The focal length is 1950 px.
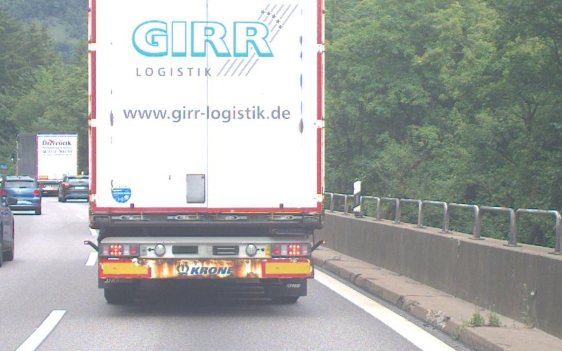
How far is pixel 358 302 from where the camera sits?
2461cm

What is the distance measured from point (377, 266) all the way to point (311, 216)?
38.4 feet

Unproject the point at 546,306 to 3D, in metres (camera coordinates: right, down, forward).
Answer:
(2.51, 1.23, 18.42)

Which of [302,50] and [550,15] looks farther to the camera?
[550,15]

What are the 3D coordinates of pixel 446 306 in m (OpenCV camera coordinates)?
(1.88, 1.48, 22.13)

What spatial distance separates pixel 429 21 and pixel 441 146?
419 cm

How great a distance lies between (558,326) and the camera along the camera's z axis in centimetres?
1802

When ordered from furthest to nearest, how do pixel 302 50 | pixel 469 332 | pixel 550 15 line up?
pixel 550 15 > pixel 302 50 > pixel 469 332

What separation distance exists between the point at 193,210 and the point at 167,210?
27cm

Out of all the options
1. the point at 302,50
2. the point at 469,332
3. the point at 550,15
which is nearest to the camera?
the point at 469,332

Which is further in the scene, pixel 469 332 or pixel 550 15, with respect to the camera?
pixel 550 15

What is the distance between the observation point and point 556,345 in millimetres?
16810

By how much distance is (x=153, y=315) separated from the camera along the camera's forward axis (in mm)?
22188

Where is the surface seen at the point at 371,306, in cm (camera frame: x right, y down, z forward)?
(111, 160, 2397)

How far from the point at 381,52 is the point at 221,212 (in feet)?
167

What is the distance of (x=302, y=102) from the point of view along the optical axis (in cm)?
2045

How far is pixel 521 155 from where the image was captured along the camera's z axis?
49.2 m

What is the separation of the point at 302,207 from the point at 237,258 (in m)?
0.97

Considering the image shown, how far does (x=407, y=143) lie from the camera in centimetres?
6592

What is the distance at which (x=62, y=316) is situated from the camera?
21916mm

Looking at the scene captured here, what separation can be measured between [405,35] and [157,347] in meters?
48.1

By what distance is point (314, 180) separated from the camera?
20.5 meters
